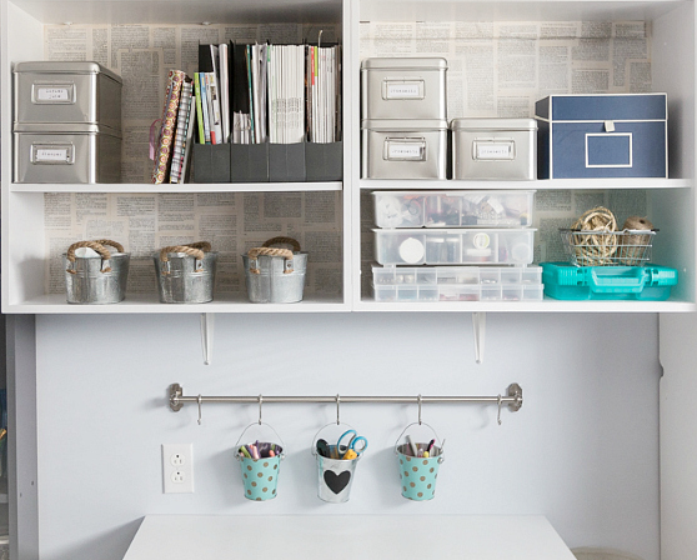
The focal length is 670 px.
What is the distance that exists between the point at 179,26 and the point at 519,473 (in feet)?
4.52

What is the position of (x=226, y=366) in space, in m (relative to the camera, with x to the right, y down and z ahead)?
(-0.30, 0.21, 1.66)

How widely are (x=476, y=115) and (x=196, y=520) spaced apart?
1.21 m

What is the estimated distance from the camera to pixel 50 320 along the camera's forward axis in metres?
1.66

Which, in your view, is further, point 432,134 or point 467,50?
point 467,50

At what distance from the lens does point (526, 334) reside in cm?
165

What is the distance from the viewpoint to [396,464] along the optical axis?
167 centimetres

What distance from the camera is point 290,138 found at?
1397 mm

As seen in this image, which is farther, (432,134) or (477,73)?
(477,73)

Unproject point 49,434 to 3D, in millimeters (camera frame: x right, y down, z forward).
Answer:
(-740, 382, 1669)

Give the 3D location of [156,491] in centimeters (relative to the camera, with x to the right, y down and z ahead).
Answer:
(-48, 53, 168)

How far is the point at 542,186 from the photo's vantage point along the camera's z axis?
1400mm

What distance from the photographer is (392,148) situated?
1.38 metres

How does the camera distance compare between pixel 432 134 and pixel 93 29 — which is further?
pixel 93 29

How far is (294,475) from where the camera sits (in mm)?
1675

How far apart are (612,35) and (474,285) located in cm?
74

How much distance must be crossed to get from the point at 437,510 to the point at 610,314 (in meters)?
0.65

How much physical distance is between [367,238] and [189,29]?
0.66 meters

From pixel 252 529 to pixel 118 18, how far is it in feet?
4.07

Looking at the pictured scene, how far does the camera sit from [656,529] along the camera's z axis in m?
1.67

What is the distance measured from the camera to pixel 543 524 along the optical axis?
5.30 feet
